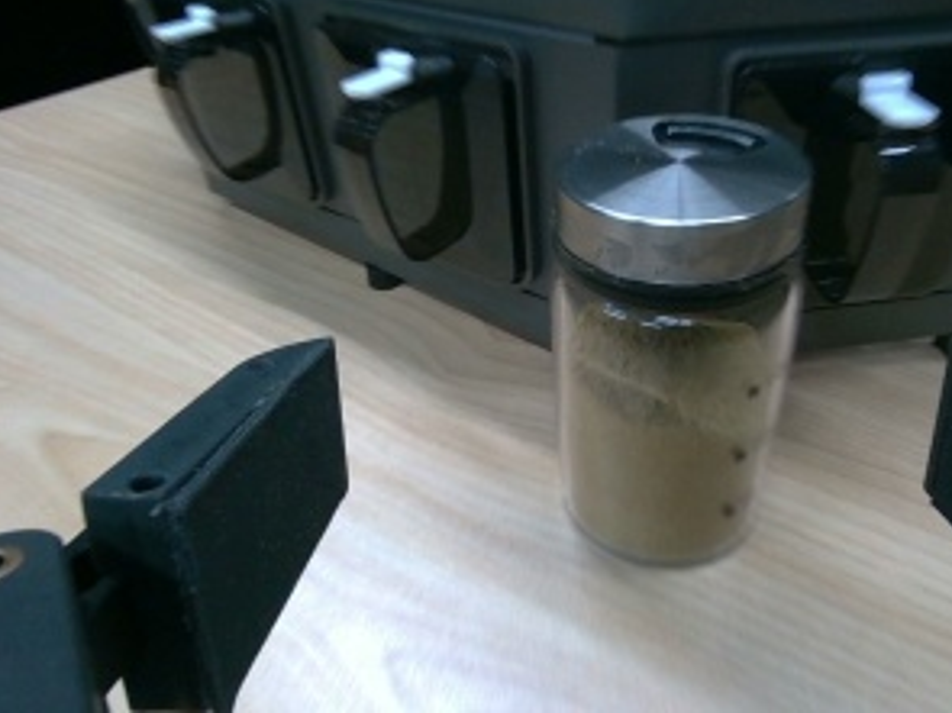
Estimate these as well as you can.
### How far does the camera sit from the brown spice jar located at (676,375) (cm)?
Approximately 14.0 cm.

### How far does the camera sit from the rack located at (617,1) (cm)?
Approximately 15.2 cm.

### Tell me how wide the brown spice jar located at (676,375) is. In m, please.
0.051 m

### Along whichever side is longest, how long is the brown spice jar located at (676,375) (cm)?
It comes to about 10.5 cm.

